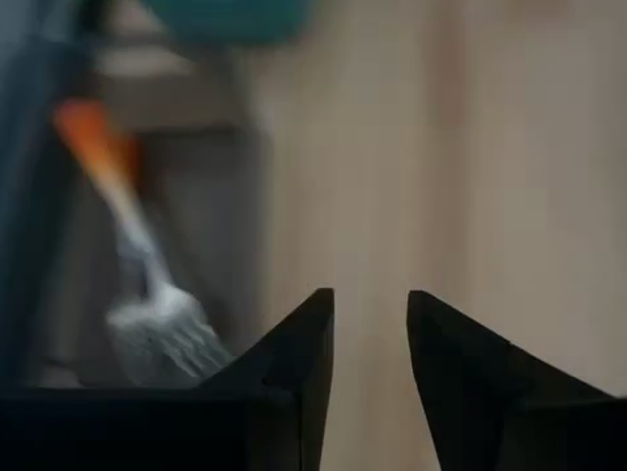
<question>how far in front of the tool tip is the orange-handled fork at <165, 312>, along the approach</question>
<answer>10 cm</answer>
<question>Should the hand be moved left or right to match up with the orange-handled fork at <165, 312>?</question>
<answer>Left</answer>
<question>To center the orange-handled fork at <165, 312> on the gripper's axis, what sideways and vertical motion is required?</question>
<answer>Left 10 cm, then down 6 cm</answer>
